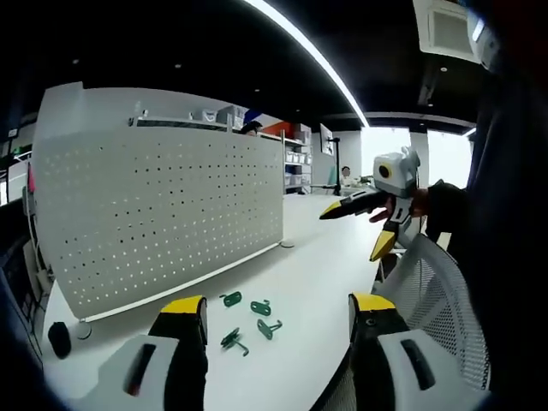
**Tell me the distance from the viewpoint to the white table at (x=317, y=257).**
It's 0.55 meters away.

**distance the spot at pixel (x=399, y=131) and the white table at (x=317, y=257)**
I get 6.11 meters.

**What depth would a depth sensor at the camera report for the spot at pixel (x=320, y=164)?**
It's 5.33 meters away.

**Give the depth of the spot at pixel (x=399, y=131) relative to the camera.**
4.43 meters or so.

